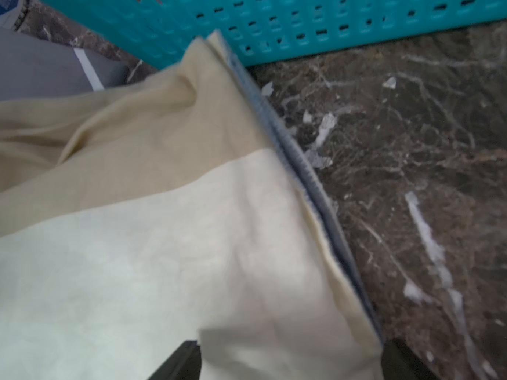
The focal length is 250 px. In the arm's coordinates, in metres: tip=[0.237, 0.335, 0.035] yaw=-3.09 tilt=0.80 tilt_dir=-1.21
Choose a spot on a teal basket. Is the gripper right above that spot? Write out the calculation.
Teal basket: at (272, 26)
Where the gripper would land: (304, 344)
Offset right in the picture ≈ -0.007 m
Offset up in the picture ≈ 0.145 m
Picture right, in the arm's axes = (cos(yaw), sin(yaw)) = (cos(-3.09), sin(-3.09)) = (-0.999, -0.052)
Picture up, in the arm's axes = (-sin(yaw), cos(yaw)) = (0.052, -0.999)
Move = offset right * picture right + offset up * picture up = -0.007 * (-0.999, -0.052) + 0.145 * (0.052, -0.999) = (0.015, -0.144) m
Goal = tip + move = (0.237, 0.335) + (0.015, -0.144) = (0.252, 0.191) m
Distance to move = sqrt(0.015^2 + (-0.144)^2) = 0.145 m
Lined up (within 0.02 m)? 0.145 >= 0.02, so no
